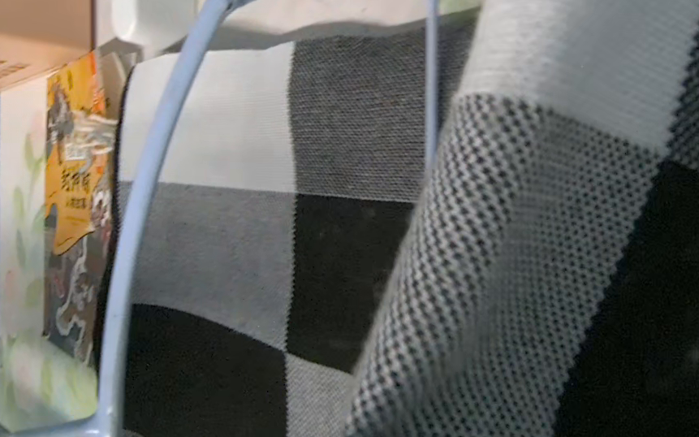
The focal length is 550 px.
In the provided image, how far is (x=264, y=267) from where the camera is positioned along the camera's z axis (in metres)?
0.286

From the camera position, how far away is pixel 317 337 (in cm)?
26.2

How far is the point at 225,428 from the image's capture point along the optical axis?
0.309 m

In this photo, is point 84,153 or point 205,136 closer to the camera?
point 205,136

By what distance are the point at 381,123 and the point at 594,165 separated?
0.134 meters

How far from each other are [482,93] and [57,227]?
0.494 meters

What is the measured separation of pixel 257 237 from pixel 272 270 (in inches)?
0.74

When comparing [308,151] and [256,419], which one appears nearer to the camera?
[308,151]

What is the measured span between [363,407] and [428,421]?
0.012 meters

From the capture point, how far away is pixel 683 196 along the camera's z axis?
114 mm

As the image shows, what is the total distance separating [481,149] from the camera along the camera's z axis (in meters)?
0.101

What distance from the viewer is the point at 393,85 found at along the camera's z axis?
9.01 inches

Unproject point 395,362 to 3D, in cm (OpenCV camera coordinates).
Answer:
(0.8, 2.3, 9.8)

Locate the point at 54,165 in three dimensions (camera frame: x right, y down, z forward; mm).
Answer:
(-273, -47, 501)

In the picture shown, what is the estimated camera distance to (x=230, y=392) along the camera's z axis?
30.6cm

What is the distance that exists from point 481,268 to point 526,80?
34mm

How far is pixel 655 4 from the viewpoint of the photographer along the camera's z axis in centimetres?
10.5

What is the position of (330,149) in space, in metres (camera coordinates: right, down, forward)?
(-0.009, -0.030, 0.252)

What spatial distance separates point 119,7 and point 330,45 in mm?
175

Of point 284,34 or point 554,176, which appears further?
point 284,34

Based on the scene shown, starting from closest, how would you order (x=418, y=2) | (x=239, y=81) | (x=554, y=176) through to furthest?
1. (x=554, y=176)
2. (x=418, y=2)
3. (x=239, y=81)

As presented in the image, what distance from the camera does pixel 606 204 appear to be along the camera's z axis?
0.359ft

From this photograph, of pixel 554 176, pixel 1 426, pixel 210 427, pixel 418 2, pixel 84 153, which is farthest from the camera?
pixel 1 426
